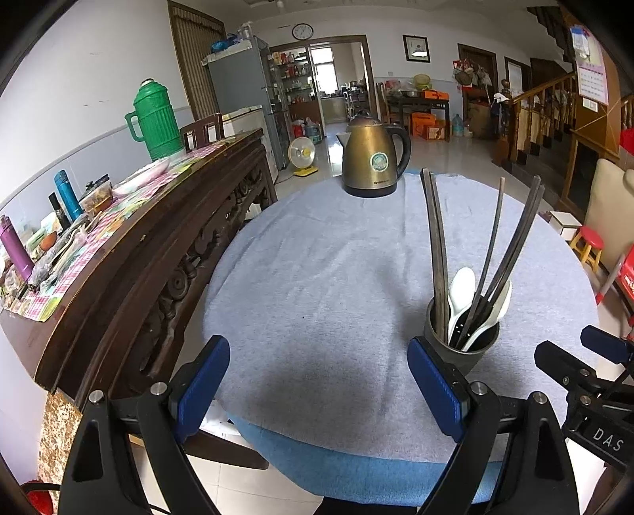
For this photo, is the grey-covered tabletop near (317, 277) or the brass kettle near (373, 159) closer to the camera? Looks like the grey-covered tabletop.
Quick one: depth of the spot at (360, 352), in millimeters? That's 285 mm.
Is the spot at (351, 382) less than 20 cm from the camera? No.
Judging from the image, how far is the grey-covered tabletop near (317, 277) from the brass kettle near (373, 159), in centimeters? That's roughly 35.2 cm.
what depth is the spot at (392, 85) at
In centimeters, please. Close to 312.4 cm.
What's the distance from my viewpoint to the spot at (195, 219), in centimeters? I'd say 42.0 cm.
